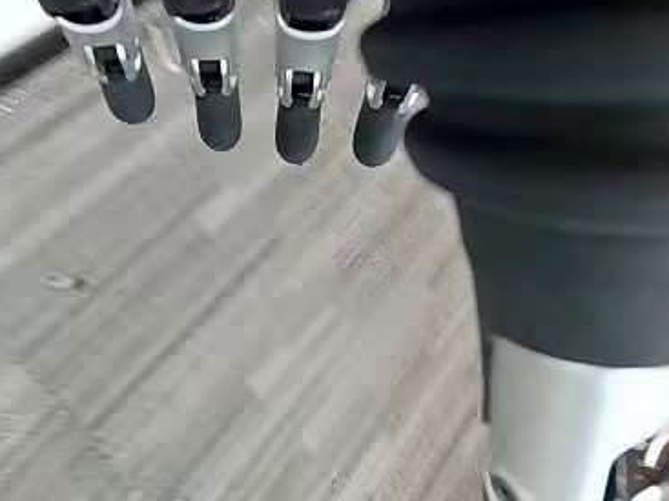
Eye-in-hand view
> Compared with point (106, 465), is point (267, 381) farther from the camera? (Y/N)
Y.
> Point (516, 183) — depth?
The depth is 2.6 inches.
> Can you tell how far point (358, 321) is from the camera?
Roughly 31.5 inches.
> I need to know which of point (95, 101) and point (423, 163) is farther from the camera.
Point (95, 101) is farther.
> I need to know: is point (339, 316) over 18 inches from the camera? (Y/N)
Y.
